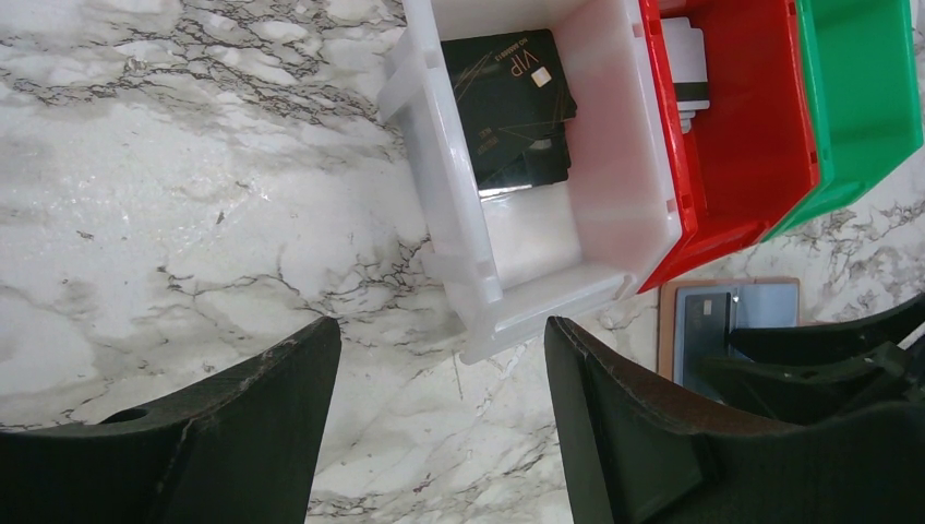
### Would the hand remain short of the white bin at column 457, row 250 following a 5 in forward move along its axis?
No.

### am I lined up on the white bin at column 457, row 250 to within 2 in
Yes.

